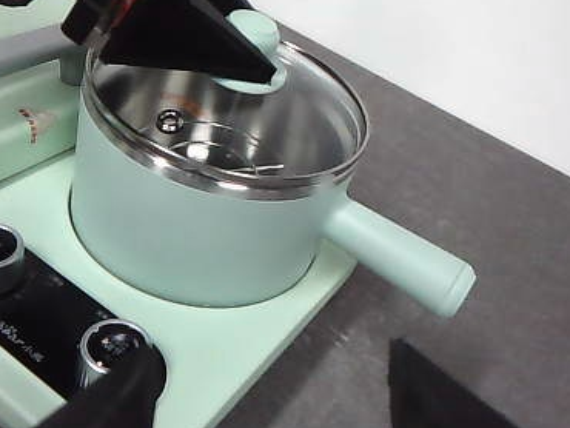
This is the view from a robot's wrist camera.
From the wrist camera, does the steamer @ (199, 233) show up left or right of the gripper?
The answer is left.
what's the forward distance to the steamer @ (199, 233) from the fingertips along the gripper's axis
Roughly 206 mm.
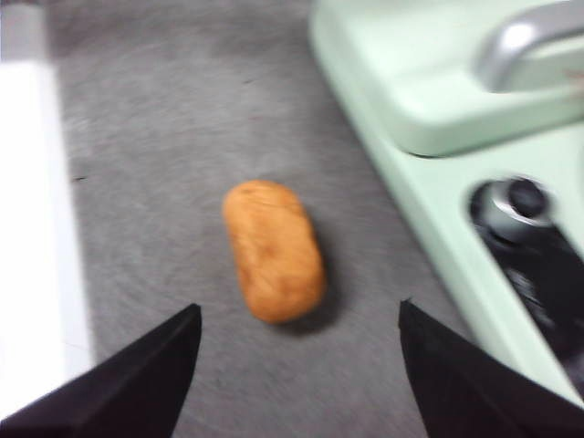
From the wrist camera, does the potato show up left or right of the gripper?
The answer is left.
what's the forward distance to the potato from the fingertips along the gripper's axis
Roughly 104 mm.
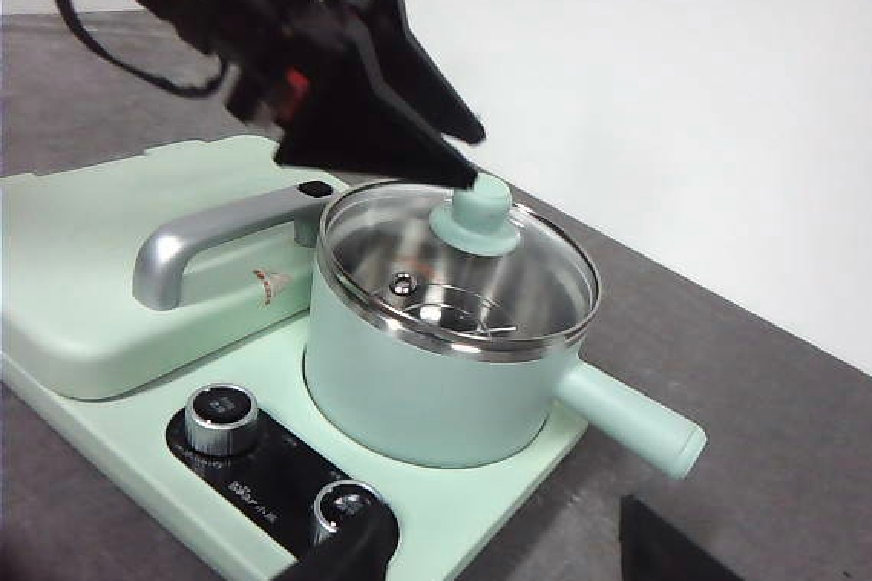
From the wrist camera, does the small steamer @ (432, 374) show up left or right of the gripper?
The answer is left.
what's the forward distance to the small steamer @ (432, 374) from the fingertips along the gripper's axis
Roughly 202 mm.
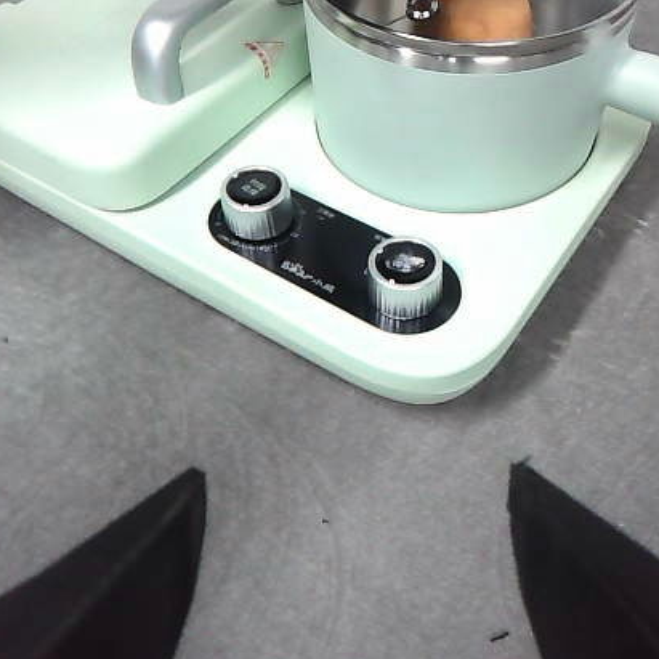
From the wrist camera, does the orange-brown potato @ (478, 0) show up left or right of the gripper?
The answer is right.
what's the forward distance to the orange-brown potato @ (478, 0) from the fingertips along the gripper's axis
Roughly 258 mm.
